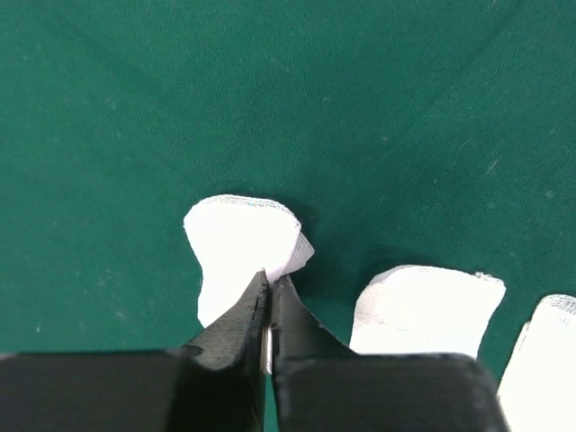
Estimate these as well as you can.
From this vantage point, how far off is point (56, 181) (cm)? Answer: 16.2 cm
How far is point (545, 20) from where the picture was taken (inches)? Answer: 3.7 in
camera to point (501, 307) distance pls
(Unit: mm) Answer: 127 mm
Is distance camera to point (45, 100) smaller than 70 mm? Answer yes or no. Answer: no
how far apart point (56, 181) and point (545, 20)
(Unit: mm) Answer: 196 mm
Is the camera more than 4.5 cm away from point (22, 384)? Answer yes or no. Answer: no
